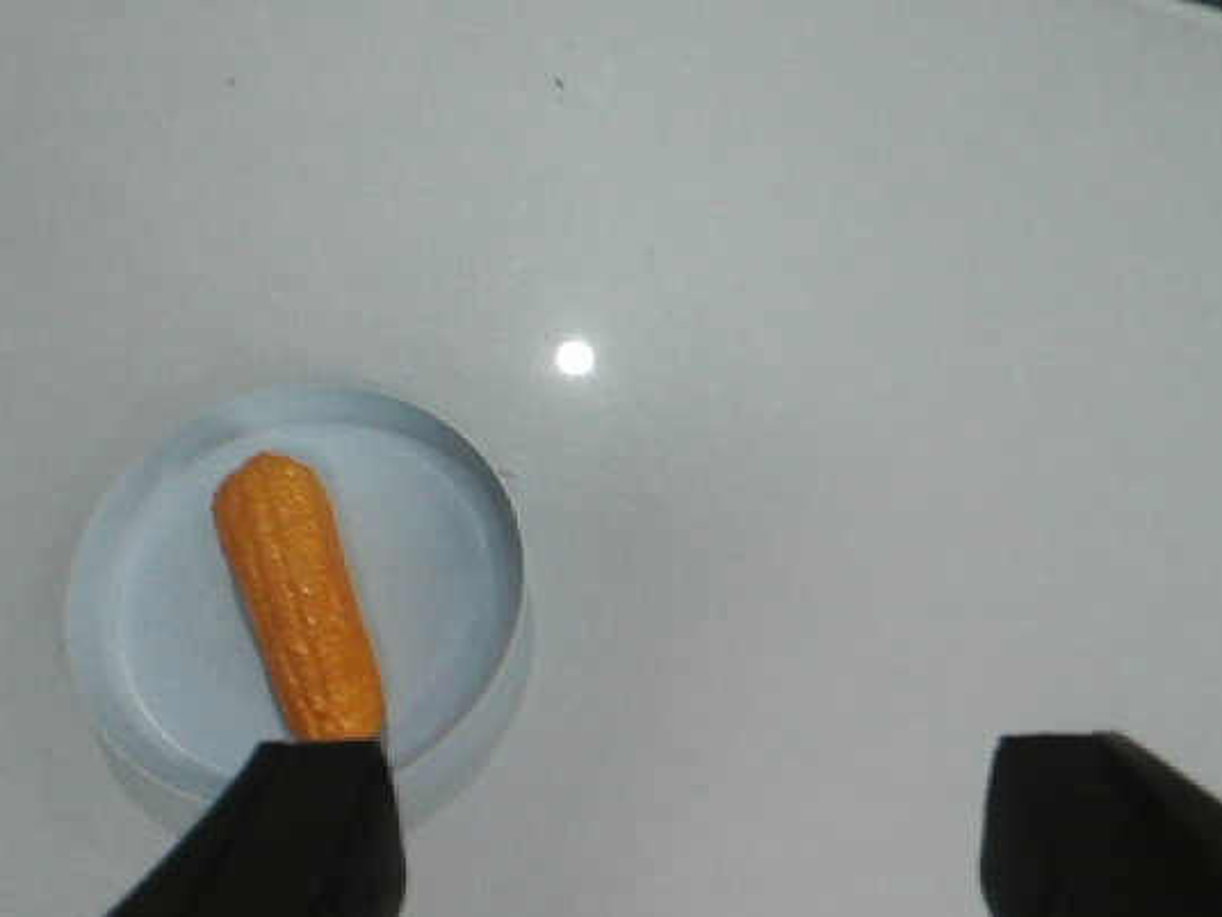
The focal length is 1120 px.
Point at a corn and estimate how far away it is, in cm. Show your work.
Pixel: (270, 507)
Edges: (252, 617), (351, 584)
Span in pixels = sqrt((351 - 252)^2 + (617 - 584)^2) = 104 px
Actual span ≈ 3.9 cm
Distance = focal length * actual span / span in pixels = 1120 * 3.9 / 104 = 42.0 cm
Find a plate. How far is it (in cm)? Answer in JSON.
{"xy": [163, 655], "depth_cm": 46.9}
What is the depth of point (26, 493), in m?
0.490
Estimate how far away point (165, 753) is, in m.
0.454
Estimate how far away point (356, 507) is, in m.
0.494
